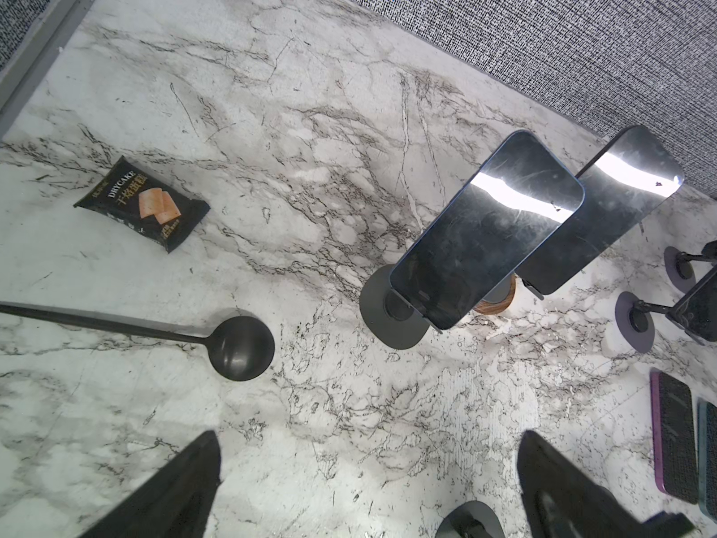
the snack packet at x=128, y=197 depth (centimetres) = 24
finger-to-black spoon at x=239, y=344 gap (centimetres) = 17
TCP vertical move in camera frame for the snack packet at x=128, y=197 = up
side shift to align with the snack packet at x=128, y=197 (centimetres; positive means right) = -18
